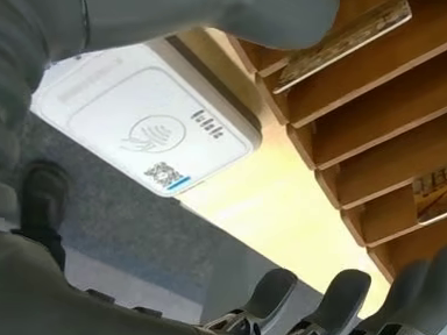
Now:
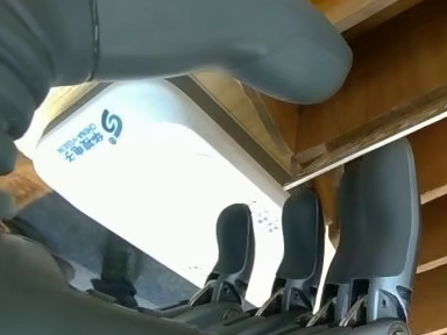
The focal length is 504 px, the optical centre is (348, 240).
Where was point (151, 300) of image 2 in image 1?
[78, 250]
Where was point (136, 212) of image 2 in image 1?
[109, 124]
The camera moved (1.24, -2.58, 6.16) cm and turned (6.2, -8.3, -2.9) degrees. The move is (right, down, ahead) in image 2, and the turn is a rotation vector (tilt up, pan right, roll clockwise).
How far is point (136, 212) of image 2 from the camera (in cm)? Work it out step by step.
In image 1: (109, 124)
Lens distortion: small
Without the rotation = (109, 124) rotated by (-6.2, 8.3, 2.9) degrees = (201, 176)
Disparity in x = 201 - 136 = 65 px
Pixels from centre = 201 - 348 = -147 px
Depth = (focal length * move right - pixels from centre * move ahead) / disparity = (504 * 1.24 - (-147) * 6.16) / 65 = (624.96 - (-905.52)) / 65 = 1530.48 / 65 = 23.5 cm
